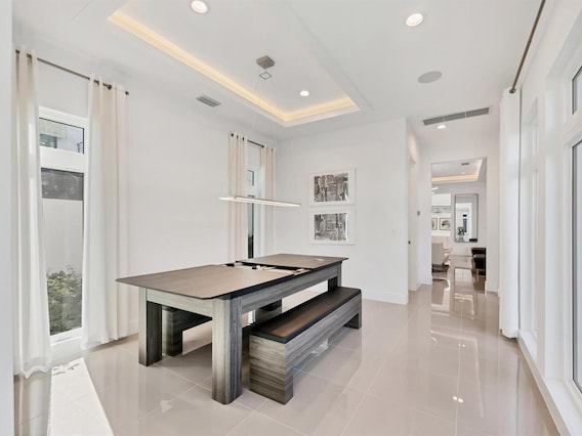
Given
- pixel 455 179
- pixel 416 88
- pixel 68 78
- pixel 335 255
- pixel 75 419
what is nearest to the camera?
pixel 75 419

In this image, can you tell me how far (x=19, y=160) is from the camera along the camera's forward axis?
95.2 inches

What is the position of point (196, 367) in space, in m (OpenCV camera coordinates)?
(-0.87, 1.39, 2.58)

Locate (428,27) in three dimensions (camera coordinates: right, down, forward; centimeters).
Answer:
(124, -172, 242)

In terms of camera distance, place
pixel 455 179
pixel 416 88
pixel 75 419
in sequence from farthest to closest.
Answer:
1. pixel 455 179
2. pixel 416 88
3. pixel 75 419

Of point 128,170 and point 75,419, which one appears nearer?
point 75,419

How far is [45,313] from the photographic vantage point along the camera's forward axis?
101 inches

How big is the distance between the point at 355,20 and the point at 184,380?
11.3 feet

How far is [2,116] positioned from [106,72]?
3.07 m

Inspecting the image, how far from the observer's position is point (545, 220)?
207cm

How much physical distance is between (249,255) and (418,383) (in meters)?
3.59

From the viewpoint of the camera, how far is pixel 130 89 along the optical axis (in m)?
3.39

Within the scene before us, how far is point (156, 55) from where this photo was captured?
9.56ft

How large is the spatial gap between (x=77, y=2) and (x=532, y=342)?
5.11m

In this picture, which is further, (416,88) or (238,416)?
(416,88)

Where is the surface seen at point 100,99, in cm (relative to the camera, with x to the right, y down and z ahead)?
(-202, -127, 302)

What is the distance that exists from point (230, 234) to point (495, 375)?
147 inches

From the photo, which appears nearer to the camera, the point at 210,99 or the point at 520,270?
the point at 520,270

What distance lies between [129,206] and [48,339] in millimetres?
1482

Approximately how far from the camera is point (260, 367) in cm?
217

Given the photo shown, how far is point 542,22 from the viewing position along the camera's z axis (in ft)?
7.04

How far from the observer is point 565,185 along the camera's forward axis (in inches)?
77.3

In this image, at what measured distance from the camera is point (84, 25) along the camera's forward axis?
2486 mm
